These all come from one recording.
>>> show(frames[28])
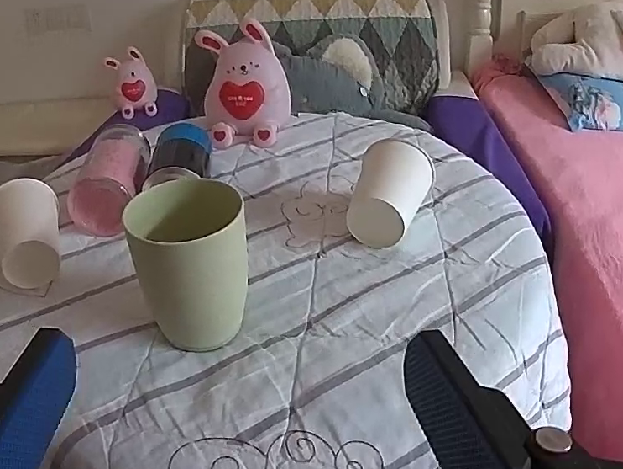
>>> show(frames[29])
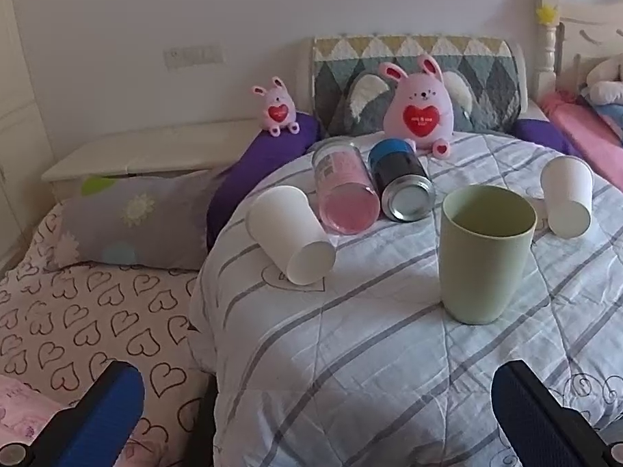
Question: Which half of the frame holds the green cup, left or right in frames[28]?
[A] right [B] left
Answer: B

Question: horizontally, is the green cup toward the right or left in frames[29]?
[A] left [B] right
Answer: B

